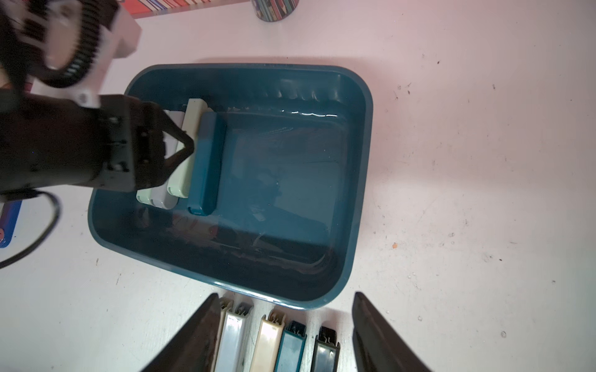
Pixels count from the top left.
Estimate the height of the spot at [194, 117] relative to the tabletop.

0.039m.

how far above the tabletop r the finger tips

0.184m.

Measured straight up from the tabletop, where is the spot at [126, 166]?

0.161m.

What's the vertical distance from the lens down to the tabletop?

0.286m.

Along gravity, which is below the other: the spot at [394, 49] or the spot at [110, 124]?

The spot at [394, 49].

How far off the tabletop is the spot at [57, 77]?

0.201m.

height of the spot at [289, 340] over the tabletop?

0.027m.

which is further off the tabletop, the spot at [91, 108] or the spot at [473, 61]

The spot at [91, 108].

